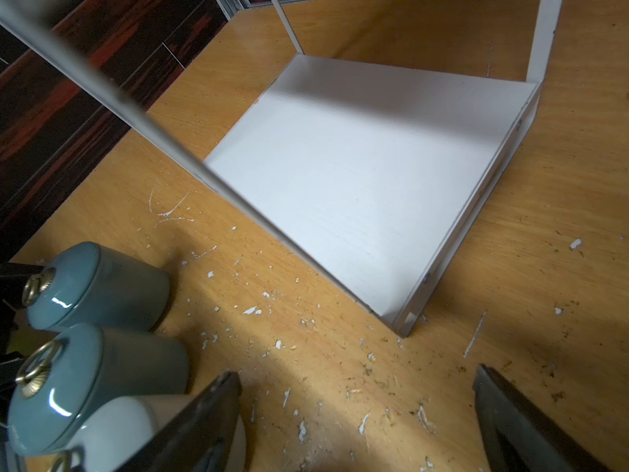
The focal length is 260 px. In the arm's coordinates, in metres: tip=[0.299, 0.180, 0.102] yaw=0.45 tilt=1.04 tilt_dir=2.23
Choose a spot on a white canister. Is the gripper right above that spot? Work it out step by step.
White canister: pixel (122, 426)
Where the gripper would land: (401, 393)
Error right in the image ≈ -0.134 m
Error up in the image ≈ -0.017 m
Image right, in the arm's axes = (cos(yaw), sin(yaw)) = (cos(0.45), sin(0.45)) = (0.900, 0.435)
Image up, in the arm's axes = (-sin(yaw), cos(yaw)) = (-0.435, 0.900)
Move = error right * image right + error up * image up = -0.134 * (0.900, 0.435) + (-0.017) * (-0.435, 0.900) = (-0.113, -0.074) m
Target = tip + move = (0.299, 0.180) + (-0.113, -0.074) = (0.186, 0.106) m
Length of the move = sqrt((-0.113)^2 + (-0.074)^2) = 0.135 m
Lined up (within 0.02 m)? 0.135 >= 0.02, so no
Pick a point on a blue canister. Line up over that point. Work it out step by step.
Blue canister: pixel (95, 286)
Where the gripper would land: (401, 393)
Error right in the image ≈ -0.251 m
Error up in the image ≈ 0.075 m
Image right, in the arm's axes = (cos(yaw), sin(yaw)) = (cos(0.45), sin(0.45)) = (0.900, 0.435)
Image up, in the arm's axes = (-sin(yaw), cos(yaw)) = (-0.435, 0.900)
Move = error right * image right + error up * image up = -0.251 * (0.900, 0.435) + 0.075 * (-0.435, 0.900) = (-0.259, -0.042) m
Target = tip + move = (0.299, 0.180) + (-0.259, -0.042) = (0.040, 0.138) m
Length of the move = sqrt((-0.259)^2 + (-0.042)^2) = 0.262 m
Lined up already (within 0.02 m)? 0.262 >= 0.02, so no
